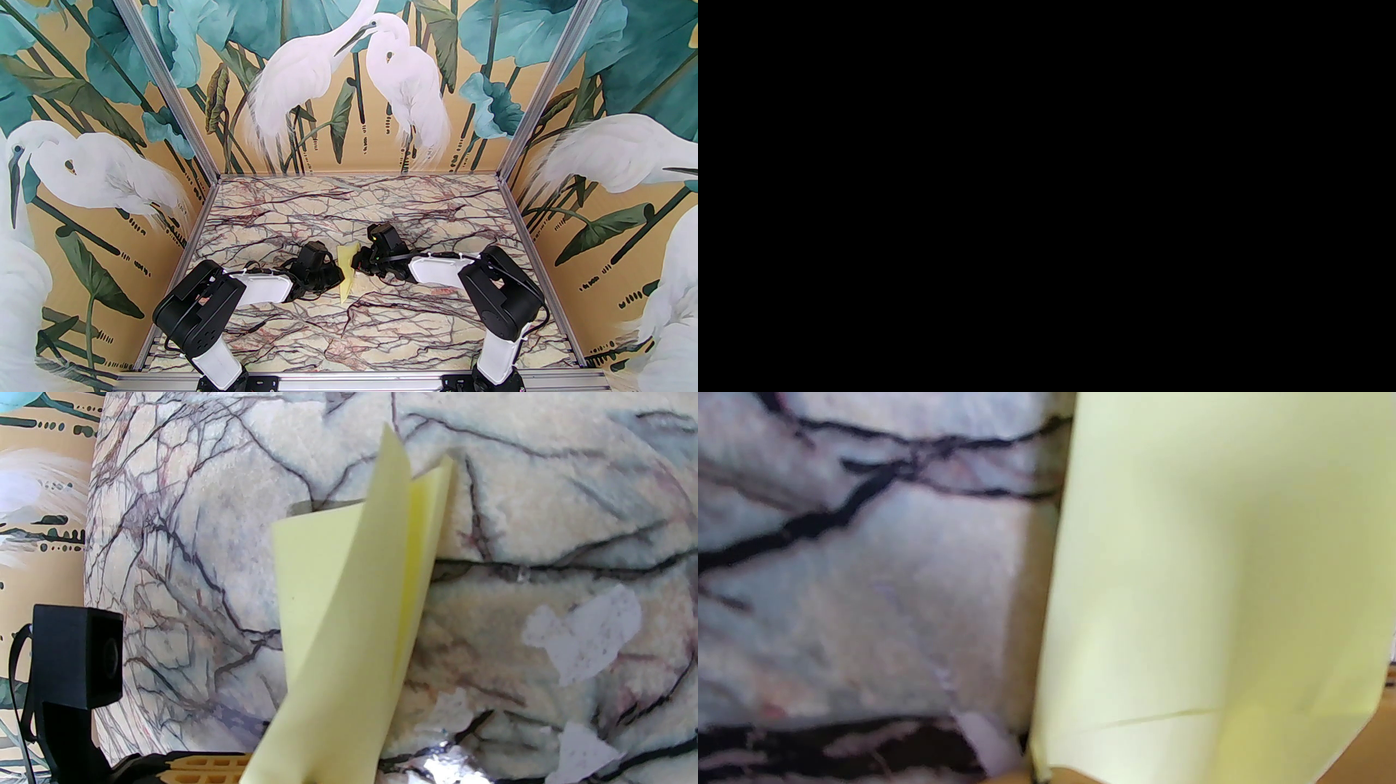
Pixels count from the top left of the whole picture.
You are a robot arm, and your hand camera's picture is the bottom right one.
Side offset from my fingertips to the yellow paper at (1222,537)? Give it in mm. 53 mm right.
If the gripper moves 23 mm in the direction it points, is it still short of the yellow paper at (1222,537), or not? Yes.
